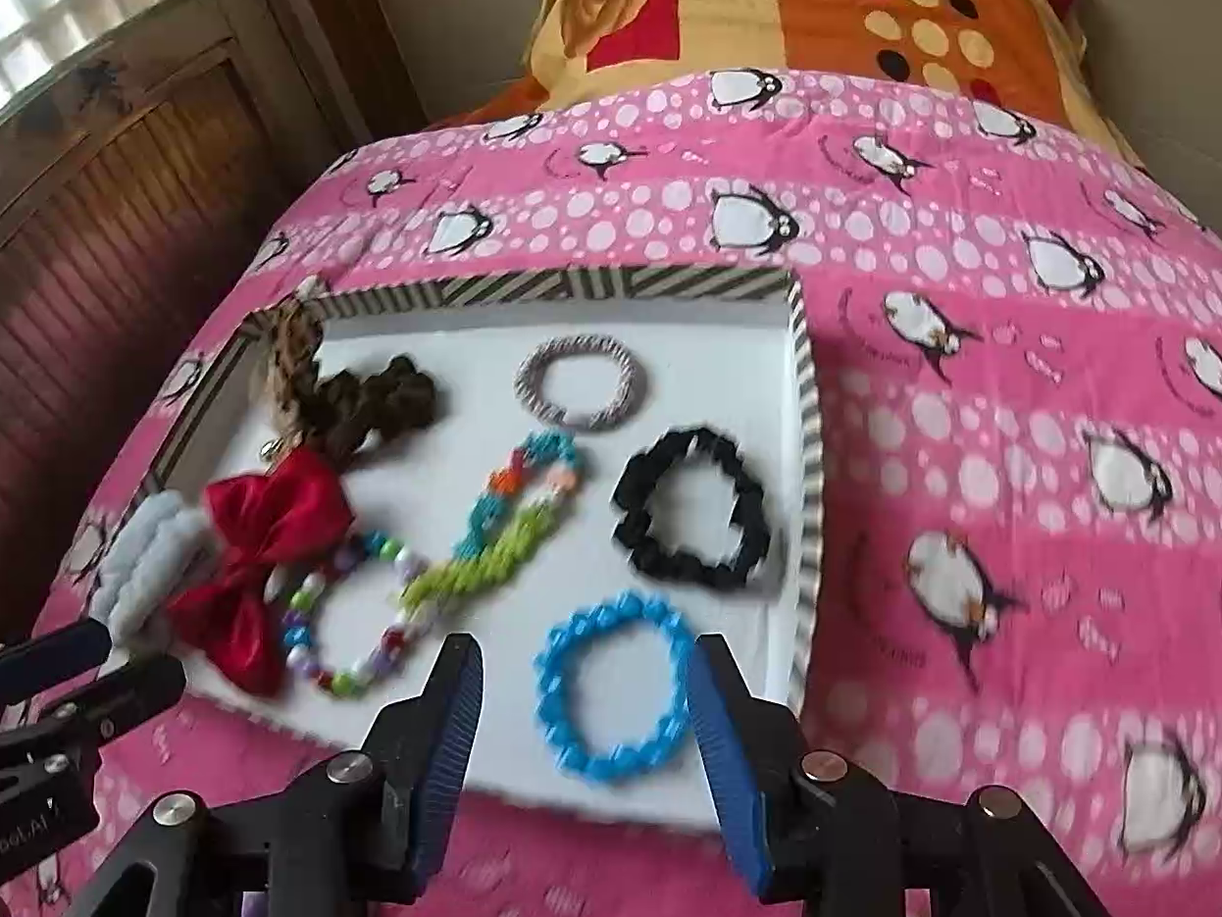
Compute the norm of the vector from the black scrunchie at pixel [669, 566] to the red bow at pixel [293, 513].
1) 7.6cm
2) 15.7cm
2
Can you estimate how wide the black scrunchie at pixel [669, 566] actually is?
1) 2.5cm
2) 1.3cm
3) 5.1cm
4) 0.6cm
3
